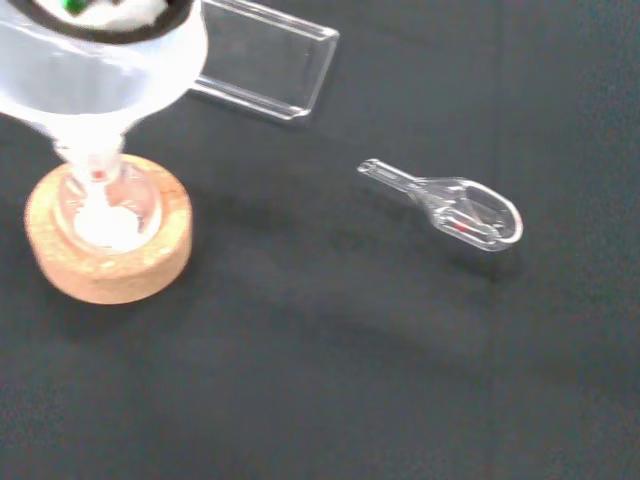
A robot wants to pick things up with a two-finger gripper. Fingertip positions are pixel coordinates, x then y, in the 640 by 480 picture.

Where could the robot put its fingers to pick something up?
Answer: [[410, 217], [426, 178]]

